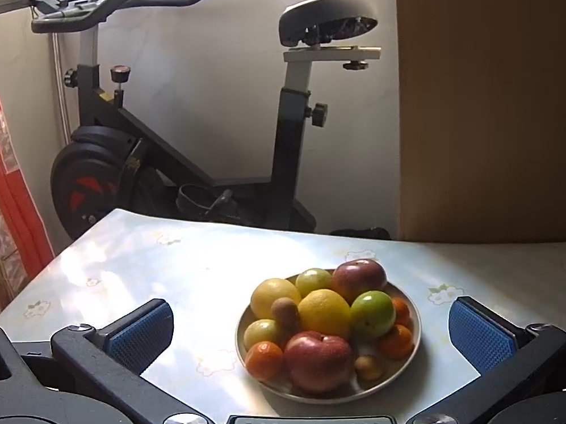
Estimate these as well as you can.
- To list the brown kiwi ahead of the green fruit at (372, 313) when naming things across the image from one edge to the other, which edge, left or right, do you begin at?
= left
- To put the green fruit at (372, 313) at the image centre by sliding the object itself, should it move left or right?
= left
